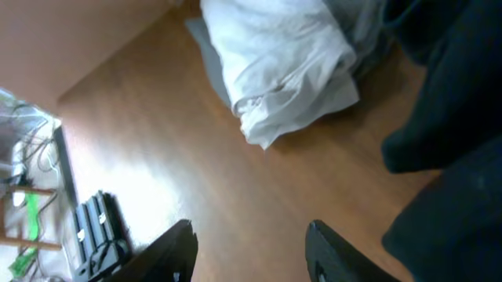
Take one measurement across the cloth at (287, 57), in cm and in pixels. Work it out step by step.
Physical size ≈ 16.7 cm
Edge pixels: (223, 77), (345, 40)
Size in pixels = sqrt((345 - 223)^2 + (77 - 40)^2) = 127 px
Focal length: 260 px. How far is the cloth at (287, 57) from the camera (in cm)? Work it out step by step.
Depth = focal length * physical size / size in pixels = 260 * 16.7 / 127 = 34.2 cm
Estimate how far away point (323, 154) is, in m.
0.327
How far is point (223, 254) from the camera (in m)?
0.311
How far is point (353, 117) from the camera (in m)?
0.336
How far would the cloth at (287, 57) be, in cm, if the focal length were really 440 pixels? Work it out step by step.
Depth = focal length * physical size / size in pixels = 440 * 16.7 / 127 = 57.9 cm
